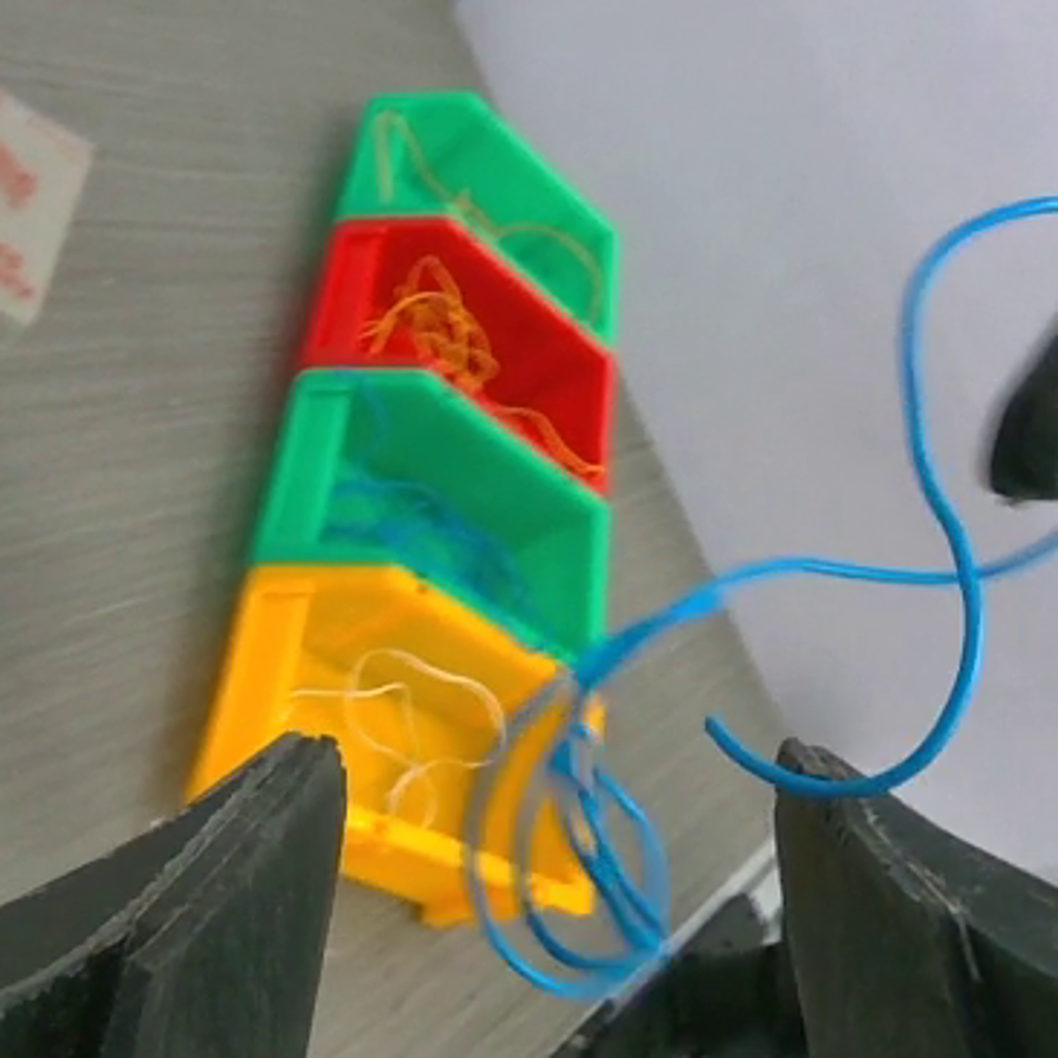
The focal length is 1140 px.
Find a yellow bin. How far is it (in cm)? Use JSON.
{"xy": [362, 657], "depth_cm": 53.9}
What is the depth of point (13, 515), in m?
0.457
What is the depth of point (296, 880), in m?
0.121
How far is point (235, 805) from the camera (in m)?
0.114
